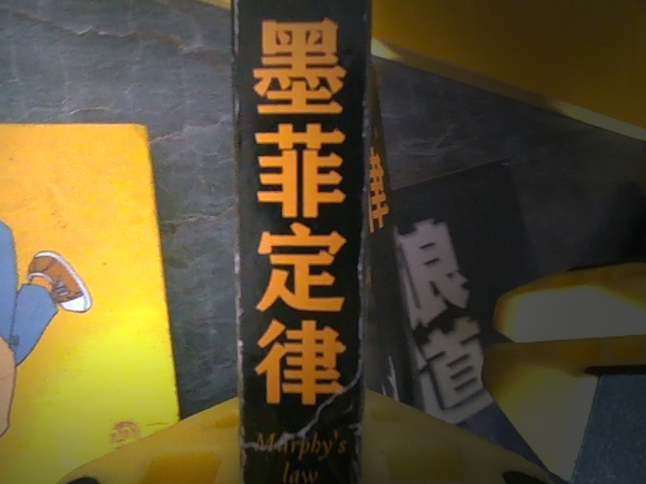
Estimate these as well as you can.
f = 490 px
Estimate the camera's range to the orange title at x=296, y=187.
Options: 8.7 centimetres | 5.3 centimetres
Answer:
5.3 centimetres
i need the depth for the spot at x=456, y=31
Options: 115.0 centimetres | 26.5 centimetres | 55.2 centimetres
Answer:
26.5 centimetres
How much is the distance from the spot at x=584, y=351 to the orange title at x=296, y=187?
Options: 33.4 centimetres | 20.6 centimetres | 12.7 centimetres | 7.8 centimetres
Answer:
12.7 centimetres
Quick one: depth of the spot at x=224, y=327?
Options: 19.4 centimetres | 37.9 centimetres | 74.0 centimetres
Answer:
19.4 centimetres
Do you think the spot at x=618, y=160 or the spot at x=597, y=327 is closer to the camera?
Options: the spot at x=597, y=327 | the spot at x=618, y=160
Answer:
the spot at x=597, y=327
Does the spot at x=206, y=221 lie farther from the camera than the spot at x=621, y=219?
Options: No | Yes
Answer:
No
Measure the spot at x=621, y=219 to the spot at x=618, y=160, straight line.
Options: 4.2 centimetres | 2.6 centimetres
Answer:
4.2 centimetres
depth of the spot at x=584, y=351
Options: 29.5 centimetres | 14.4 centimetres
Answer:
14.4 centimetres
